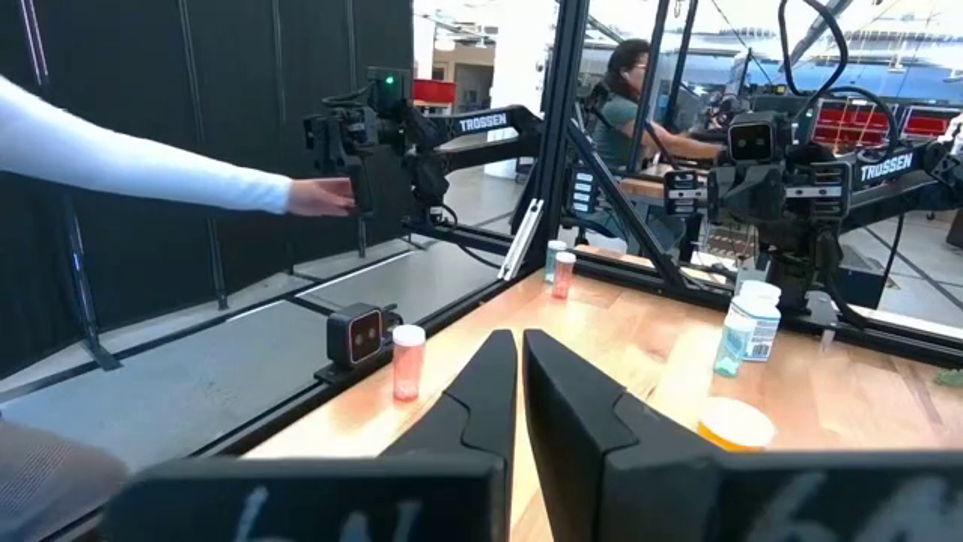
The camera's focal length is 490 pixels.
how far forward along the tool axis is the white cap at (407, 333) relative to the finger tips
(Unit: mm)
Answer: About 265 millimetres, forward only.
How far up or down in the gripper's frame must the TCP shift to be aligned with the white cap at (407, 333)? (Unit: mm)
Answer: It's 138 millimetres down in the gripper's frame.
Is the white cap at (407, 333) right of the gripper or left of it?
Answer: The answer is left.
